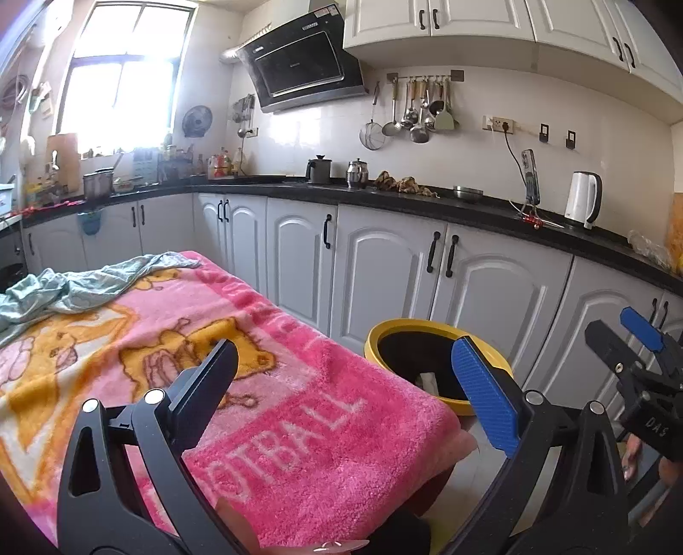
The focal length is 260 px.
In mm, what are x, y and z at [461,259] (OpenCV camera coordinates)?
(351, -35, 716)

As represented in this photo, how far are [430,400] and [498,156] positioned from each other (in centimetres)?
118.9

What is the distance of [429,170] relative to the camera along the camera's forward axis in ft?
4.000

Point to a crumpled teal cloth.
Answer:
(81,286)

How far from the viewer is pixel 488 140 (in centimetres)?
99.9

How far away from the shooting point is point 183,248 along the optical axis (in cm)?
160.1

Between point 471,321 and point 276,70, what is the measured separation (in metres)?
1.836

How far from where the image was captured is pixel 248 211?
124.4cm

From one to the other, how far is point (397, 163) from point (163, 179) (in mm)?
1760

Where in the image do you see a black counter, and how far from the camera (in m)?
[427, 205], 0.722 m

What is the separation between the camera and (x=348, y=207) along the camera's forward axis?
0.902m

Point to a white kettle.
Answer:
(582, 198)

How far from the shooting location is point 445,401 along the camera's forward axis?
0.951ft

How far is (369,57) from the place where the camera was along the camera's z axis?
1046 mm

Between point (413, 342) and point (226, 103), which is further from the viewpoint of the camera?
point (226, 103)

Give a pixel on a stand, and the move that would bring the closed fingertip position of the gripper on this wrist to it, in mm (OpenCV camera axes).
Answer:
(529, 179), offset (556, -306, 465)

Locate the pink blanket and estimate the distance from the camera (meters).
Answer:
[273,427], 0.225 meters

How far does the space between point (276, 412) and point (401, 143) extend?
137.0 centimetres

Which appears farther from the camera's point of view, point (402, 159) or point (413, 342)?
point (402, 159)

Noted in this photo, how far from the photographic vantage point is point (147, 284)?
1.579 ft

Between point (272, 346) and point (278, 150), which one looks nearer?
point (272, 346)

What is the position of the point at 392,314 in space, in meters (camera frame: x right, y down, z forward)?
(0.177, 0.150, 0.909)
